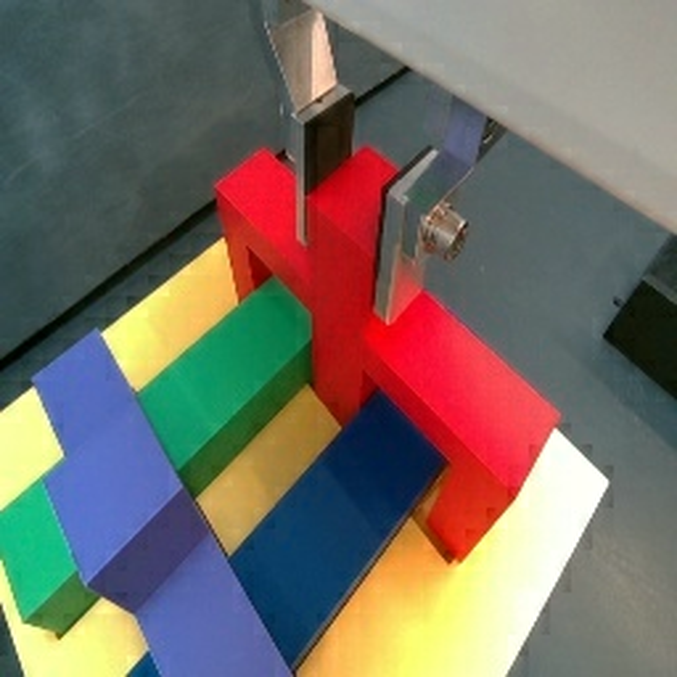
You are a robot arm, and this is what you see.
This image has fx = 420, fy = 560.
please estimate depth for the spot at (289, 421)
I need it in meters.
0.213 m.
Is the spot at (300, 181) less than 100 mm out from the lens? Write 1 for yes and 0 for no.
0
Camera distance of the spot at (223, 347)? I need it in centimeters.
20.0 cm.
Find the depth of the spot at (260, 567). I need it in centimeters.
15.8 cm.
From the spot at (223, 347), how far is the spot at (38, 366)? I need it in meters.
0.179 m.
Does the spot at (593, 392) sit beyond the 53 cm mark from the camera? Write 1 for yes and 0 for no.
0
